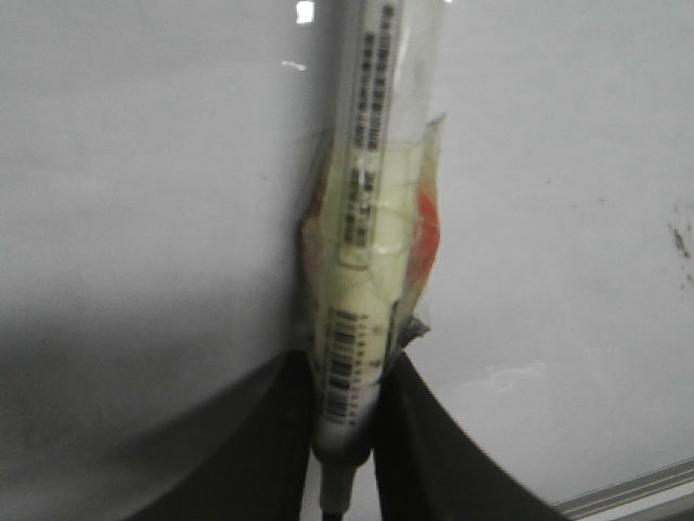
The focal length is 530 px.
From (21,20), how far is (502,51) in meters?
0.086

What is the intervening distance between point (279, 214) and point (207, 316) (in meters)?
0.028

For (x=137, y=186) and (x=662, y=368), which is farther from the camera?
(x=662, y=368)

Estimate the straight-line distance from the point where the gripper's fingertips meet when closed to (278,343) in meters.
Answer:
0.019

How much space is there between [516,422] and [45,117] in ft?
0.451

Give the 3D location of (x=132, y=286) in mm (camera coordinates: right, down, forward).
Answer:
(-44, 10, 110)

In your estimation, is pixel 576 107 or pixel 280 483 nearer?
pixel 280 483

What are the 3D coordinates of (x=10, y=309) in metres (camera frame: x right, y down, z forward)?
(-0.067, 0.014, 0.107)

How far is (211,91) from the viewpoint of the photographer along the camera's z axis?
9.8 cm

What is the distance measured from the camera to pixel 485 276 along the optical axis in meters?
0.129

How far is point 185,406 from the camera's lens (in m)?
0.125

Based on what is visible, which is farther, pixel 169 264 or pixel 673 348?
pixel 673 348

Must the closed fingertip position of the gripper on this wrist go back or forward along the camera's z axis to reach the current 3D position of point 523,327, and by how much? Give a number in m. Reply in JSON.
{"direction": "forward", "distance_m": 0.022}

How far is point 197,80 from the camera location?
0.097 m

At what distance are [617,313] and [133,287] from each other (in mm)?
121

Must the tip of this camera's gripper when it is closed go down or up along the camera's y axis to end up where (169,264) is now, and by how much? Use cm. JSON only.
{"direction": "up", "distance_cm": 2.8}

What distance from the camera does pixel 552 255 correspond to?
0.131 meters

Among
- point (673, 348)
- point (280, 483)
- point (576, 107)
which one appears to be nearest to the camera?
point (280, 483)

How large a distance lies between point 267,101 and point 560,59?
61 mm

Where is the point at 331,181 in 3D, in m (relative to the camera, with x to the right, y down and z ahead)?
(-0.003, -0.010, 0.092)

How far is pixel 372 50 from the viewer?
8.2 centimetres

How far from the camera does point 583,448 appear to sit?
0.540 ft

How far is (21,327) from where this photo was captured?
0.109 metres

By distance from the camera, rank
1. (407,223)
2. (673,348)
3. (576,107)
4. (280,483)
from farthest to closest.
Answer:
(673,348) > (576,107) > (407,223) > (280,483)

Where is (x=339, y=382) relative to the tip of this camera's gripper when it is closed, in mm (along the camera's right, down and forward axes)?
(-1, -6, -16)

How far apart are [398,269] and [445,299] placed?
1.49 inches

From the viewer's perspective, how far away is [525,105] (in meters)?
0.113
